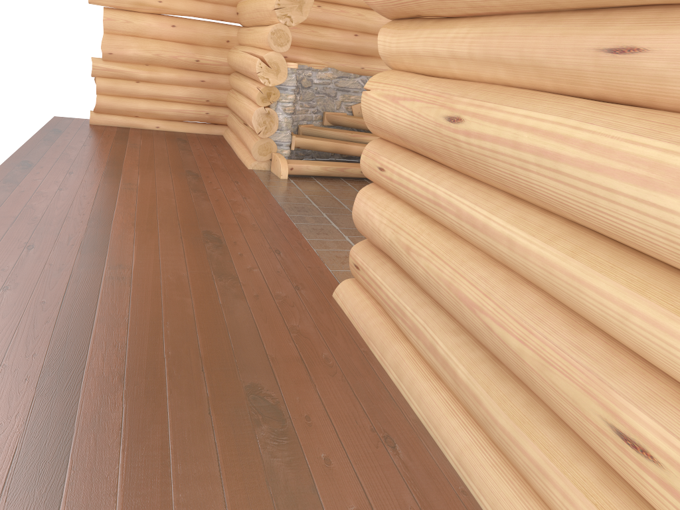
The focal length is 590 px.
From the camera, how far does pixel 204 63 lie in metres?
10.5

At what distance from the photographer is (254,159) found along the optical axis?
8494 mm

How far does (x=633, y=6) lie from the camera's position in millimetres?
2054

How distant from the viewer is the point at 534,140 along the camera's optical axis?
87.1 inches

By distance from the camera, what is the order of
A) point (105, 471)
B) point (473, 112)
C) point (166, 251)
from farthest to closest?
point (166, 251) → point (473, 112) → point (105, 471)

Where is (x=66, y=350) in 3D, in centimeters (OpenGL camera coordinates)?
(-147, -52, -316)

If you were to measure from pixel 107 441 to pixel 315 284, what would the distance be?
7.32ft

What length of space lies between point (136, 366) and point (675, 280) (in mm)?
2527

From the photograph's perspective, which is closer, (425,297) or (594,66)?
(594,66)

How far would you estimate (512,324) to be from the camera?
7.66 feet

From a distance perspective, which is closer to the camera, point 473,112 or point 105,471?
point 105,471

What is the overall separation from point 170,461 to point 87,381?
2.49ft

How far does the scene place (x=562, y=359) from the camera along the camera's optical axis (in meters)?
2.07

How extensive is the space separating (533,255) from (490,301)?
0.33 metres

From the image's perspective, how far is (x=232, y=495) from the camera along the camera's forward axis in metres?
2.31

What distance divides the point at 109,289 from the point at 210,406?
1.54m

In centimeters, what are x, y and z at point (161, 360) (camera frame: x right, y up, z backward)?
(-96, -57, -319)

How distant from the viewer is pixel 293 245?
17.6ft

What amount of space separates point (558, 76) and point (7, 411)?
2743 millimetres

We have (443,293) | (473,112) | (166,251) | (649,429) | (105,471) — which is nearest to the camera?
(649,429)

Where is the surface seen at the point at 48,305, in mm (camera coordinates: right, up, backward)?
(-1797, -313, -3634)

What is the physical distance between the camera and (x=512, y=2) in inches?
100

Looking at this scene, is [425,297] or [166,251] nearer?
[425,297]
